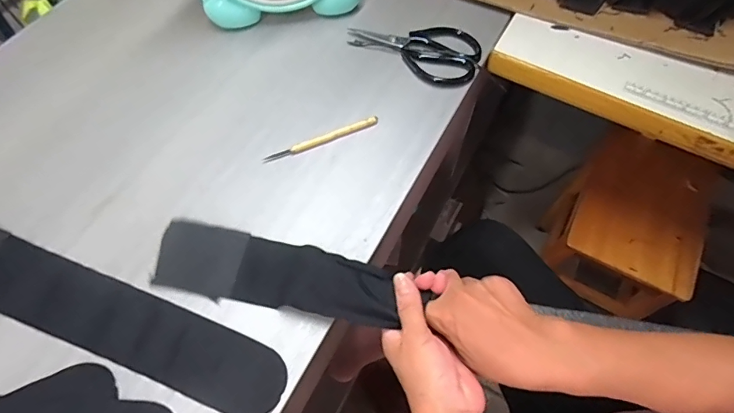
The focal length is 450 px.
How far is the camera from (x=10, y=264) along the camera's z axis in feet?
1.523

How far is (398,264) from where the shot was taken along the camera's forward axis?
39.97 inches

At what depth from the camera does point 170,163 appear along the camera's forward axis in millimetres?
525

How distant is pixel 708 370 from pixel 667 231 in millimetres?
598

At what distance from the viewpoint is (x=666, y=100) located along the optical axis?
1.862 feet

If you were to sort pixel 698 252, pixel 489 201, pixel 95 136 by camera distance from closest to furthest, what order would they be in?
pixel 95 136
pixel 698 252
pixel 489 201

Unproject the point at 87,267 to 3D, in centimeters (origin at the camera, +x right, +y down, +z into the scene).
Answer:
(-29.1, 6.3, 46.5)

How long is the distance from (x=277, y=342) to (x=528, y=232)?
1.022 m

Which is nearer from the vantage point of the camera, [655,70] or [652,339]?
[652,339]

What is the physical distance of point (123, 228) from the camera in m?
0.488

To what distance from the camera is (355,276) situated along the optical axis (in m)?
0.438

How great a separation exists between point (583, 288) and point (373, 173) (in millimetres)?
672

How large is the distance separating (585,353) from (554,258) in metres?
0.688

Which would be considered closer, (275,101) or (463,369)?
(463,369)

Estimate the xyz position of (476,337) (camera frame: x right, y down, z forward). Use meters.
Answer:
(0.089, 0.106, 0.362)

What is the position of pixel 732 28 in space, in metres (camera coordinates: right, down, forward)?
(0.498, -0.243, 0.605)

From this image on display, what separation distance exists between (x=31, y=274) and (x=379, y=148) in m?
0.398

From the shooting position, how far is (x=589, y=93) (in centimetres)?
58.7

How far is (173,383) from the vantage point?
0.413 meters

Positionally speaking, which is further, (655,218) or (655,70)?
(655,218)

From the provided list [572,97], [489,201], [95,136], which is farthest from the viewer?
[489,201]

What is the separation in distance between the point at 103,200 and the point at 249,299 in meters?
0.212

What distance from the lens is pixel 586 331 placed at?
1.147ft
